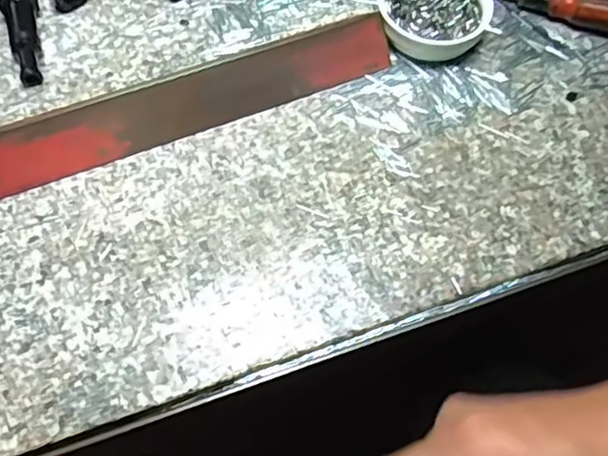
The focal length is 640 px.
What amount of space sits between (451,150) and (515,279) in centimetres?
8.9

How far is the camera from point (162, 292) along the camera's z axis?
34.6cm

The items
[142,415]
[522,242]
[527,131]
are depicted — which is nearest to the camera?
[142,415]

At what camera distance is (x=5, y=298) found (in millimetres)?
342

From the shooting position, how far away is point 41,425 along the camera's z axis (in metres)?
0.31

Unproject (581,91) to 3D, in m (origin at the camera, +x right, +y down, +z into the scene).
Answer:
(0.182, -0.090, 0.424)

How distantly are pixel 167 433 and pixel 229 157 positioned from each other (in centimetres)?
24.4

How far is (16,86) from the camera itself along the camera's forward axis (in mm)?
410

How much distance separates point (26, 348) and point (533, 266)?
0.904 ft

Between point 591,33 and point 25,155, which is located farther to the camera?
point 591,33

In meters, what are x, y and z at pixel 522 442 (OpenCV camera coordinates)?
(0.073, 0.072, 0.215)

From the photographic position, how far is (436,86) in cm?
42.0

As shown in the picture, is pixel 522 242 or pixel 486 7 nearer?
pixel 522 242

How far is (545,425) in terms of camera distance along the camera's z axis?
0.22 m

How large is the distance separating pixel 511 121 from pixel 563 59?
68 mm

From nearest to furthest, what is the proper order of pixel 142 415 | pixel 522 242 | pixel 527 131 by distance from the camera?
pixel 142 415 → pixel 522 242 → pixel 527 131

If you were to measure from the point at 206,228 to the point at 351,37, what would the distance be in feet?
0.53

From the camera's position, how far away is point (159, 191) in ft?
1.23

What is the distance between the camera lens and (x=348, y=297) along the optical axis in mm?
348

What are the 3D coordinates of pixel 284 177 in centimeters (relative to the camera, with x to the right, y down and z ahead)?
(-1.2, -3.0, 38.3)

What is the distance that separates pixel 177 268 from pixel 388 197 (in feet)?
0.42

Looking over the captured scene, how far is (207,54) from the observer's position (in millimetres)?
428

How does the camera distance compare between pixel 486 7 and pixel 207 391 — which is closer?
pixel 207 391
